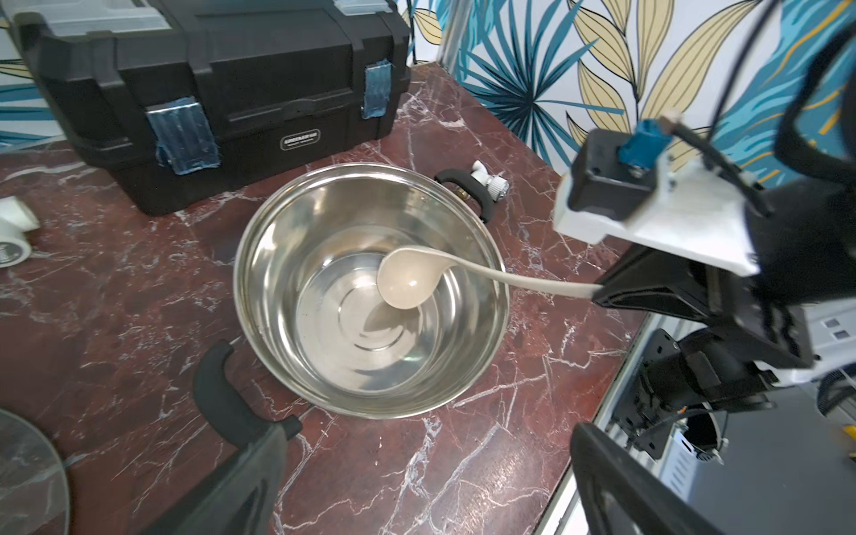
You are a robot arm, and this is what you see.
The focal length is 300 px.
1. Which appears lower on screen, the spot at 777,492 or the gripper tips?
The spot at 777,492.
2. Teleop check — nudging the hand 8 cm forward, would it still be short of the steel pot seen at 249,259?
Yep.
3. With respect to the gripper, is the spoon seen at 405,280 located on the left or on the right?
Left.
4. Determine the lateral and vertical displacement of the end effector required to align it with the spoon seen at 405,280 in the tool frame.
26 mm left, 92 mm down.
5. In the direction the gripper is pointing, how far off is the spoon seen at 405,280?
Roughly 256 mm.
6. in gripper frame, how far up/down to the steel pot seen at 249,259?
27 mm down.
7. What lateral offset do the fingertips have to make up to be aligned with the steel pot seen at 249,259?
157 mm left.
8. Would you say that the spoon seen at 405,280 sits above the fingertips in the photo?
Yep.
